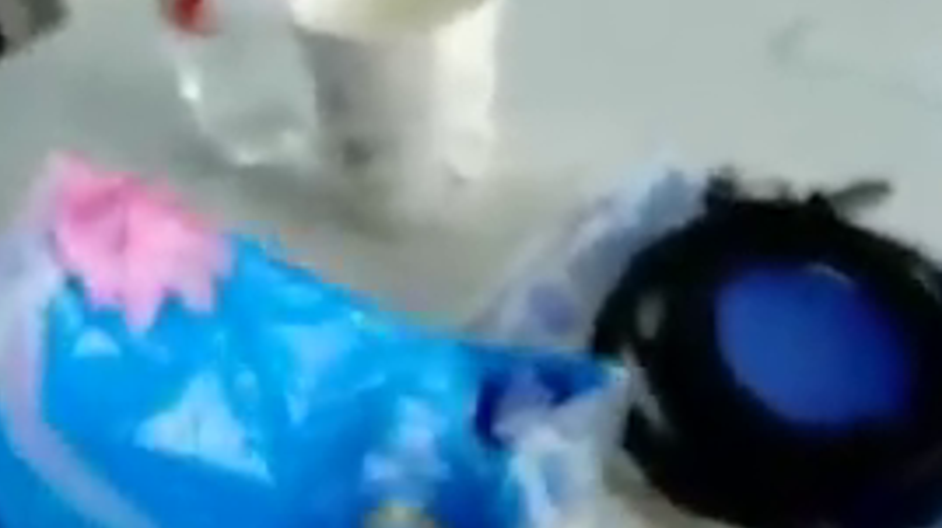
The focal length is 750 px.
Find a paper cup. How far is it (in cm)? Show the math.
Position in the image: (425, 155)
Edge pixels: (318, 102), (496, 66)
Size in pixels = sqrt((496 - 318)**2 + (102 - 66)**2) = 182 px
Real size ~ 5.6 cm
Distance from the camera = focal length * real size / size in pixels = 750 * 5.6 / 182 = 23.1 cm
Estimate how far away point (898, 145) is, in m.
0.285
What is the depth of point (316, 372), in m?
0.123
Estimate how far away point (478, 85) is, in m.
0.225
